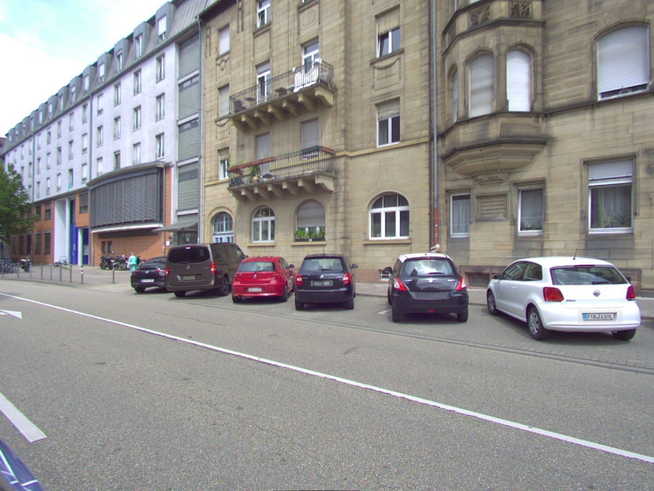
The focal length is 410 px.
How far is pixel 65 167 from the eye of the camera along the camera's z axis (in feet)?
136

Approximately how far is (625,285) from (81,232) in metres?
43.4

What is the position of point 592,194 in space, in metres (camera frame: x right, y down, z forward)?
(7.90, -1.49, 12.30)

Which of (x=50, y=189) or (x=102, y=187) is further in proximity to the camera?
(x=50, y=189)

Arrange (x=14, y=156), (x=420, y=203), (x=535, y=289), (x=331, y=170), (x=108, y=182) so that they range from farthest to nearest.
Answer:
(x=14, y=156), (x=108, y=182), (x=331, y=170), (x=420, y=203), (x=535, y=289)

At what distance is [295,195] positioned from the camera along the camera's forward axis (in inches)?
747

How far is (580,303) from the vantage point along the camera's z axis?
6.95 metres

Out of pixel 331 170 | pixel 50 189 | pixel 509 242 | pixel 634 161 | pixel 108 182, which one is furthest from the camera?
pixel 50 189

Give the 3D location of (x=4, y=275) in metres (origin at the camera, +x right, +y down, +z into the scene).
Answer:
(-23.80, 2.12, 29.65)

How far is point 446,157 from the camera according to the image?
14503mm

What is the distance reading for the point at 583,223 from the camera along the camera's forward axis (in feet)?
39.4

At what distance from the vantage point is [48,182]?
4561cm

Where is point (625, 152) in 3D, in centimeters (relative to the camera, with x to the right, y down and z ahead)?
(826, -250, 1145)

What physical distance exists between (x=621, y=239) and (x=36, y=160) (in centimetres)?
5752

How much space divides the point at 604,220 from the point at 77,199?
42.2 m

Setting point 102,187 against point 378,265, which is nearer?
point 378,265

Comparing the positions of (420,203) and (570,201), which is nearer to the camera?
(570,201)

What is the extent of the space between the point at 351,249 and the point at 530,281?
995 centimetres

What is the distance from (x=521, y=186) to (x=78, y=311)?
13.9 metres

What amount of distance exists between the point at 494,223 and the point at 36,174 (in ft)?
176

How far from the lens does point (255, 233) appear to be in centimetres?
2187

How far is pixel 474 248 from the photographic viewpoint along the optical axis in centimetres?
1409

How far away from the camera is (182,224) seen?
2643cm
